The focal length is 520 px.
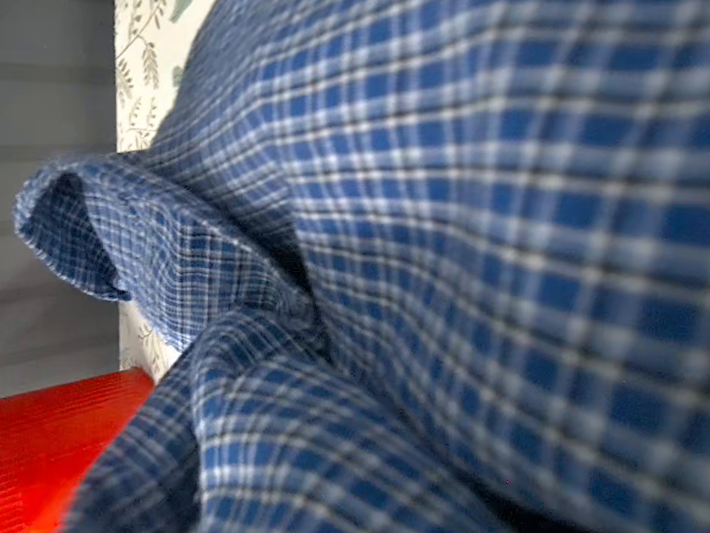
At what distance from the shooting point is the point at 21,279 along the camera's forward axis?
15.12 inches

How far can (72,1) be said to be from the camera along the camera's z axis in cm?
35.6

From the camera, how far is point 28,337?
402 mm

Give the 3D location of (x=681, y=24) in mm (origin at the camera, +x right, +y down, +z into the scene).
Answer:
(26, -19, 52)

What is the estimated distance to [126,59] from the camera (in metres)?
0.340

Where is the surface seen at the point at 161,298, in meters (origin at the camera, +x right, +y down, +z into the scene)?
(-0.065, 0.010, 0.164)

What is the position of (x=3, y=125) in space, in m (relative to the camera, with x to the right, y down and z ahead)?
(-0.264, -0.101, 0.344)

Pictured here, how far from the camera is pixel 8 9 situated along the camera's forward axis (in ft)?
1.074

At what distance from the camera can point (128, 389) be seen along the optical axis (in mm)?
368

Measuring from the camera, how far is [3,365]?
1.294 feet

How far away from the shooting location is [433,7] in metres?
0.061

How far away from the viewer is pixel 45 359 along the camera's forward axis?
0.418 meters
